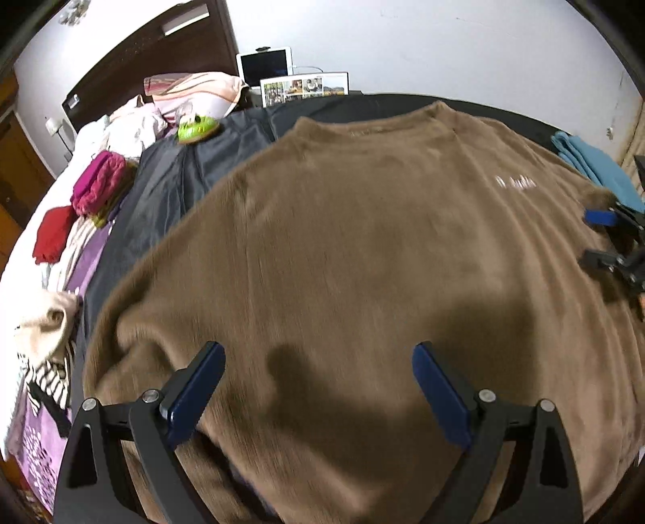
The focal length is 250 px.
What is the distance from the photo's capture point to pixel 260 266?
0.607ft

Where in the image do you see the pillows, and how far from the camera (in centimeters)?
(193, 90), 70.4 centimeters

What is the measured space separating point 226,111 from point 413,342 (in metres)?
0.96

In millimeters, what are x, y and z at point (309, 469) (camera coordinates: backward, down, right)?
(-118, 117, -5)

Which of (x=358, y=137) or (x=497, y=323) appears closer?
(x=497, y=323)

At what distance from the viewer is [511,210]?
193mm

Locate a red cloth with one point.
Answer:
(52, 233)

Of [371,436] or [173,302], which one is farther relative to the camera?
[173,302]

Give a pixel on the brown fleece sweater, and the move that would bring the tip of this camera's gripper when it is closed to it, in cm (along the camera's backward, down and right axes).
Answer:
(363, 262), offset (-5.1, -4.5, 3.3)

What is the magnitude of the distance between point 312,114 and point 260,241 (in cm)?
26.3

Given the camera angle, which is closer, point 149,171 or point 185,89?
point 149,171

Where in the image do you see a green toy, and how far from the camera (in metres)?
[197,129], 0.306 metres

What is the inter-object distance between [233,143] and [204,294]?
0.25m

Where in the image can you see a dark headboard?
(153, 48)

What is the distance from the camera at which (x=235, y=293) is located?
17.5 cm

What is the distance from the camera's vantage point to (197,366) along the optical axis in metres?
0.09

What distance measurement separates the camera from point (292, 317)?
165mm

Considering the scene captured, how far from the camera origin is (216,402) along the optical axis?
0.14 metres

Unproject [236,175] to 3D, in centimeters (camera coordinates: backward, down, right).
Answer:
(-23.1, -10.4, -8.5)

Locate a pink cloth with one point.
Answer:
[98,183]

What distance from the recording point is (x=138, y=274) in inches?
7.09

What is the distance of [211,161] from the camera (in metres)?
0.29

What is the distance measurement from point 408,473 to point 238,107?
1.05 metres
